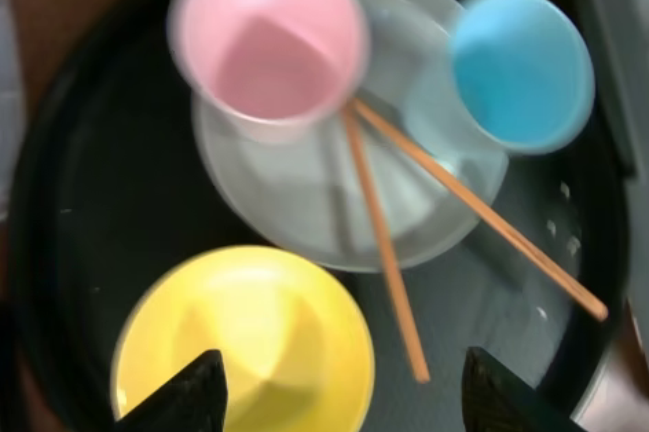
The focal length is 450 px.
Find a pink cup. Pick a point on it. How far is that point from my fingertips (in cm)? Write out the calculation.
Where the fingertips would meet: at (342, 372), depth ≈ 9.5 cm
Pink cup: at (268, 28), depth ≈ 22.7 cm
Ahead = object depth - fingertip depth = 22.7 - 9.5 = 13.2 cm
Right of the fingertips ≈ -3.9 cm
Down from the fingertips ≈ -12.9 cm
Distance = √(ahead² + right² + down²) = √(13.2² + (-3.9)² + (-12.9)²) = 18.9 cm
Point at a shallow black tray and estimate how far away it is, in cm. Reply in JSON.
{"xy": [118, 208], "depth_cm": 24.9}
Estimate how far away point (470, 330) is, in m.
0.29
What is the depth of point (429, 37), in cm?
29.0
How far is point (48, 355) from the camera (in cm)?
22.4
